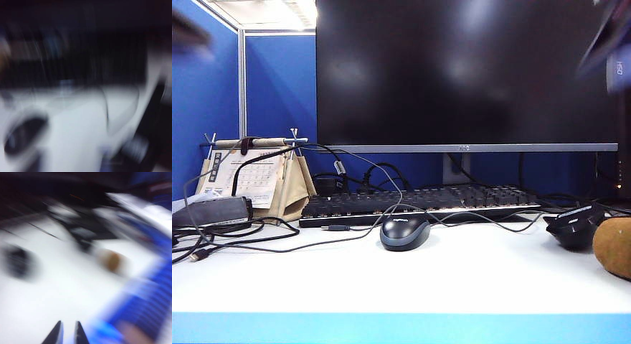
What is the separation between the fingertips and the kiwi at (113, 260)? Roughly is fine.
38 cm.
